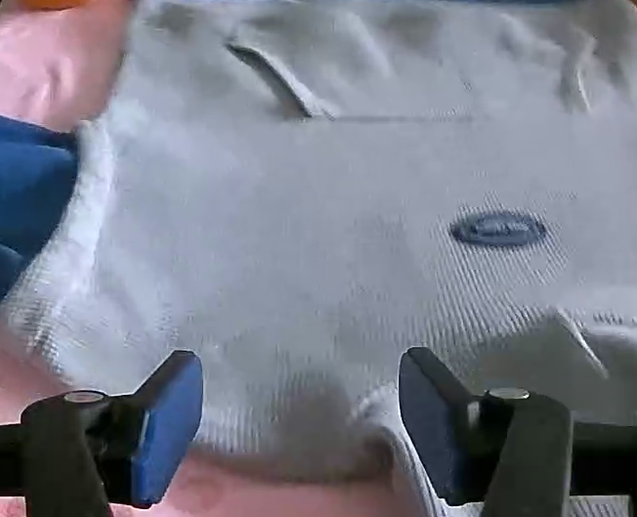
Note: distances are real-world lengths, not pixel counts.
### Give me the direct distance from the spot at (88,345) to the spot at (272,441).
about 91 millimetres

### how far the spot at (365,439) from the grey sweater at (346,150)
about 212 millimetres

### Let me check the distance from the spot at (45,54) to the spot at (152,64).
about 104 millimetres

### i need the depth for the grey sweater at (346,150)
about 444 millimetres

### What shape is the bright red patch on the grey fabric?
The patch on the grey fabric is not bright red but dark bluish-grey, and it is oval.

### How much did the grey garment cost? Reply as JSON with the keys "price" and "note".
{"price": null, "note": "The photo can't show what the garment cost."}

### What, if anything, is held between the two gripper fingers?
Nothing; the fingers are open

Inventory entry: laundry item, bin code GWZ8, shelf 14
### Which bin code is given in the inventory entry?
GWZ8

